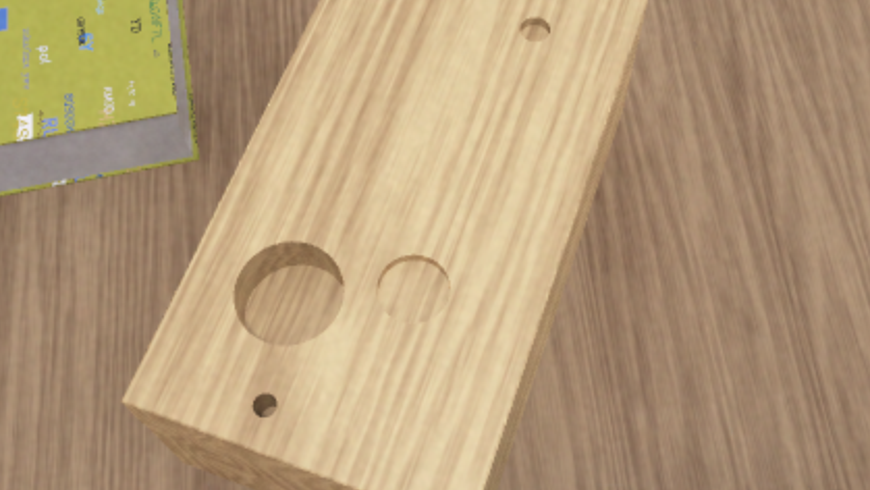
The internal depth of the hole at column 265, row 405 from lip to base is 0.013 m.
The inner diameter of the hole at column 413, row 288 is 0.020 m.
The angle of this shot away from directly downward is 24°.
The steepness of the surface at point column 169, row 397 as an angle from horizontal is 0°.
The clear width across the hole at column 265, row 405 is 0.007 m.
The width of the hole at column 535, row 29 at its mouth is 0.009 m.
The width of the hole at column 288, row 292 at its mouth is 0.031 m.
